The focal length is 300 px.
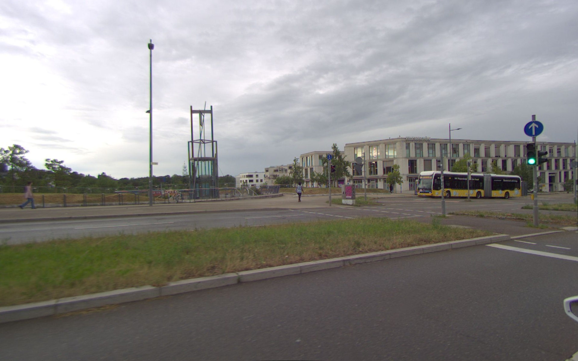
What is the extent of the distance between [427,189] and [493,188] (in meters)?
12.4

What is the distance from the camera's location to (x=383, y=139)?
244 feet

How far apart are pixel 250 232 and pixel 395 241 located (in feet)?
11.3

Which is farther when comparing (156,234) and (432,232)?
(432,232)

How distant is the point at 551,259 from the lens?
6078 millimetres

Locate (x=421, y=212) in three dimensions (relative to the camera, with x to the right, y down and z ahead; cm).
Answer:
(693, 150, 1574)

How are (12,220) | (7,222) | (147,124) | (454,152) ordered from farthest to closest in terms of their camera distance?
(454,152) > (147,124) > (12,220) > (7,222)

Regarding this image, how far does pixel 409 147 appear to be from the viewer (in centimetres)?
7329

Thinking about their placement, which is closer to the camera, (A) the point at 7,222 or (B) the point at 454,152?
(A) the point at 7,222

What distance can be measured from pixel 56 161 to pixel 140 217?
78.4 meters

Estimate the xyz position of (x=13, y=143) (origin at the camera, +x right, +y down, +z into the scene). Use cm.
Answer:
(-4217, -579, 4507)

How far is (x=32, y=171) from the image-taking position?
79.0m

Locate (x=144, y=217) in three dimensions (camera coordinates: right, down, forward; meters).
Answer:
(-5.83, 1.35, 11.80)

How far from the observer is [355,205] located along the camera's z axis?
19.4 m

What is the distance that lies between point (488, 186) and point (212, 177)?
38.1 meters

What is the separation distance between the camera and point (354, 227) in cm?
845

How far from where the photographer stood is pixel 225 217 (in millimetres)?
12191

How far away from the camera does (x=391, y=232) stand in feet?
26.0

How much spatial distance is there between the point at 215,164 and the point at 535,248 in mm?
36202

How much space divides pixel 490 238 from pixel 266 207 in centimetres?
1141

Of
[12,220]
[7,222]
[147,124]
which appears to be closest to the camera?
[7,222]

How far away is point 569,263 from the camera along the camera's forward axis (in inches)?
227

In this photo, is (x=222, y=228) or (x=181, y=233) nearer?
(x=181, y=233)
